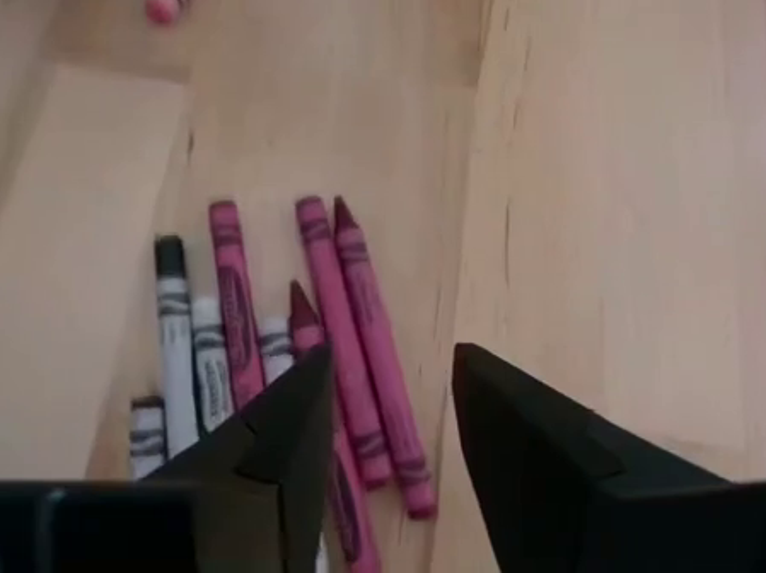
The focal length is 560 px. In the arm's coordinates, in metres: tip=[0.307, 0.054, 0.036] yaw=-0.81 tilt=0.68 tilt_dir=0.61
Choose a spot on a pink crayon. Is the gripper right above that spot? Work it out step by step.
Pink crayon: pixel (353, 379)
Spot straight below the gripper: (370, 385)
Gap right in the image ≈ -0.005 m
Gap up in the image ≈ 0.002 m
Image right, in the arm's axes = (cos(yaw), sin(yaw)) = (cos(-0.81), sin(-0.81)) = (0.689, -0.724)
Image up, in the arm's axes = (-sin(yaw), cos(yaw)) = (0.724, 0.689)
Move = gap right × image right + gap up × image up = -0.005 × (0.689, -0.724) + 0.002 × (0.724, 0.689) = (-0.002, 0.005) m
New position = tip + move = (0.307, 0.054) + (-0.002, 0.005) = (0.305, 0.059) m
Length of the move = √((-0.002)² + 0.005²) = 0.005 m
Lined up (within 0.02 m)? 0.005 < 0.02, so yes
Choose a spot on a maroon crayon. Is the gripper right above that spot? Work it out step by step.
Maroon crayon: pixel (236, 292)
Spot straight below the gripper: (370, 385)
Gap right in the image ≈ -0.037 m
Gap up in the image ≈ 0.025 m
Image right, in the arm's axes = (cos(yaw), sin(yaw)) = (cos(-0.81), sin(-0.81)) = (0.689, -0.724)
Image up, in the arm's axes = (-sin(yaw), cos(yaw)) = (0.724, 0.689)
Move = gap right × image right + gap up × image up = -0.037 × (0.689, -0.724) + 0.025 × (0.724, 0.689) = (-0.007, 0.044) m
New position = tip + move = (0.307, 0.054) + (-0.007, 0.044) = (0.300, 0.098) m
Length of the move = √((-0.007)² + 0.044²) = 0.045 m
Lined up (within 0.02 m)? 0.045 ≥ 0.02, so no
